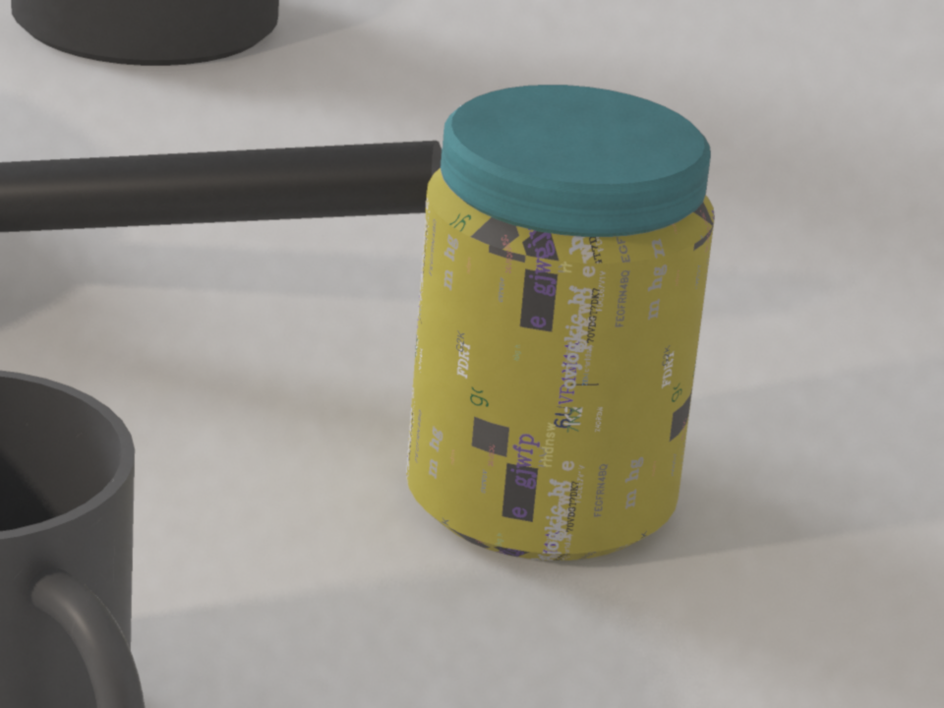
1. Work out how far the surface at (230, 102) is from the camera's viewpoint. (Unit: millimeters) Roughly is fine.
About 1008 millimeters
2. Give me the range from the camera to the jar at pixel (559, 320). (Unit: millimeters) Roughly is fine.
About 693 millimeters
3. What's the camera depth reading for the surface at (529, 636) in millimeters? Roughly is fine.
About 699 millimeters
4. Range to the surface at (13, 180) in millimeters? Roughly is fine.
About 812 millimeters
5. how about the surface at (480, 439), is it farther than 400 millimeters from the camera
Reply YES or NO.
YES
6. Camera distance of the surface at (560, 287) in millimeters? Roughly is fine.
About 688 millimeters
7. In the actual world, the surface at (349, 201) is how far from the surface at (480, 439) in millimeters? Roughly is fine.
About 112 millimeters
8. Can you tell if the surface at (652, 295) is more than 300 millimeters away from the camera? Reply YES or NO.
YES
